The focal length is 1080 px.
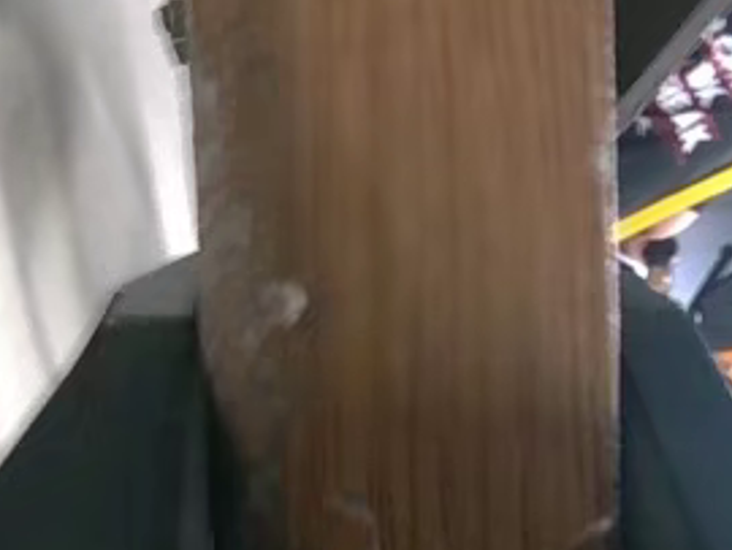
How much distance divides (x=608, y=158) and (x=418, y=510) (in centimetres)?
2.5

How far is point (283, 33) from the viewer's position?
65 mm

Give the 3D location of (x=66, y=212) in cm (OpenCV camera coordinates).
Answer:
(-7.0, -1.5, 24.5)

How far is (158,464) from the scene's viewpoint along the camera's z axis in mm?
65

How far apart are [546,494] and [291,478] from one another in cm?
1.6

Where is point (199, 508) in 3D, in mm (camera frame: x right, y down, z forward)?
(-10, 14, 66)

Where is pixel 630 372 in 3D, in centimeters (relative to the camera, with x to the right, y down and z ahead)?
(1.7, 0.6, 7.2)

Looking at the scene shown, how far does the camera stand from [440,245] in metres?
0.065

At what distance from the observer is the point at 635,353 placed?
0.243 ft

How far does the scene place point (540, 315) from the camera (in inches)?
2.59

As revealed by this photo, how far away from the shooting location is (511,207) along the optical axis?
66 millimetres

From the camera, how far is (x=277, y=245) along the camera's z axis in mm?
65

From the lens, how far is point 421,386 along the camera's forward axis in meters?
0.066

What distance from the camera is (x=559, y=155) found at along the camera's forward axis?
66 mm
